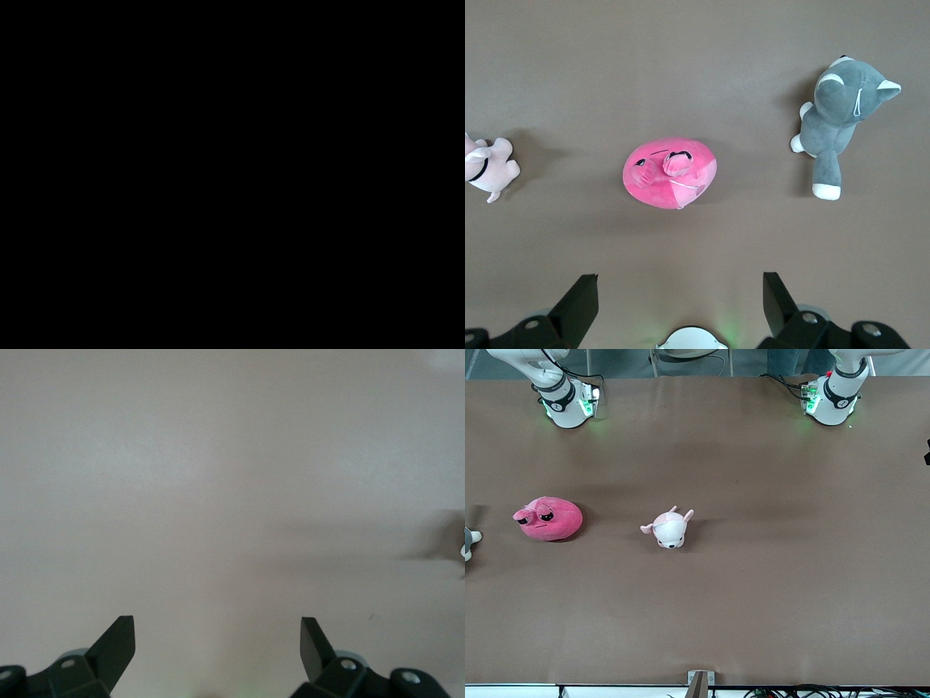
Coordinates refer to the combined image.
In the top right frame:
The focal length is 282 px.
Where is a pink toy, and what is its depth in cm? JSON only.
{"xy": [670, 172], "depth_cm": 46.5}
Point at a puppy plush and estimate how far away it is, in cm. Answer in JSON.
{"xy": [487, 169], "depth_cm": 58.4}
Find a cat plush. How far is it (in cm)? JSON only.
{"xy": [839, 122], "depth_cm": 51.6}
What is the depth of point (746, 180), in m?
0.657
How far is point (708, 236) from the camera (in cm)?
68.6
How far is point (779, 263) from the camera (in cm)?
69.5
